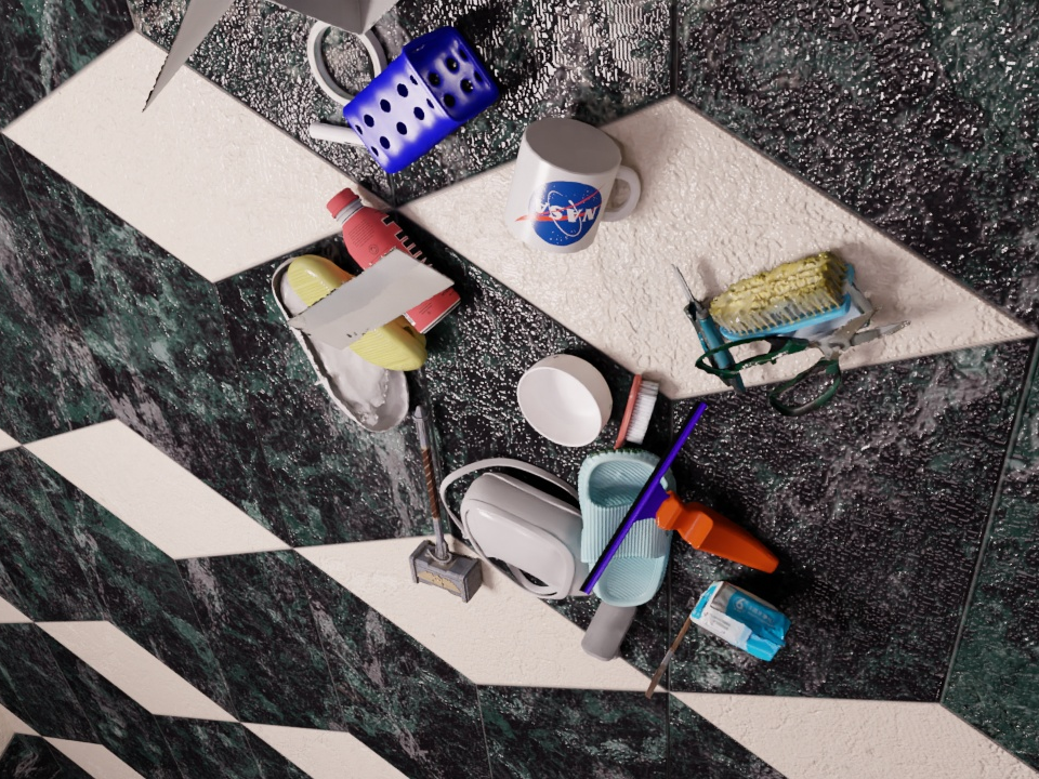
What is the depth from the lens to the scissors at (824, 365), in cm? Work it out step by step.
Edges: (698, 358), (904, 327)
True size parallel to the image plane ≈ 19.2 cm
Apparent size = sqrt((904 - 698)^2 + (358 - 327)^2) = 208 px
Focal length ≈ 990 px
Distance from the camera = focal length * true size / apparent size = 990 * 19.2 / 208 = 91.4 cm
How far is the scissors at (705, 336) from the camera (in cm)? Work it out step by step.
Edges: (673, 266), (742, 392)
True size parallel to the image plane ≈ 14.1 cm
Apparent size = sqrt((742 - 673)^2 + (392 - 266)^2) = 144 px
Distance from the camera = focal length * true size / apparent size = 990 * 14.1 / 144 = 96.9 cm
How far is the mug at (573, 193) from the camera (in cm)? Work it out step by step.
Edges: (509, 192), (642, 192)
True size parallel to the image plane ≈ 12.4 cm
Apparent size = 642 - 509 = 133 px
Distance from the camera = focal length * true size / apparent size = 990 * 12.4 / 133 = 92.3 cm
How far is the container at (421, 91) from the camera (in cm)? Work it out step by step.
Edges: (360, 139), (477, 53)
True size parallel to the image plane ≈ 14.0 cm
Apparent size = sqrt((477 - 360)^2 + (139 - 53)^2) = 145 px
Distance from the camera = focal length * true size / apparent size = 990 * 14.0 / 145 = 95.6 cm
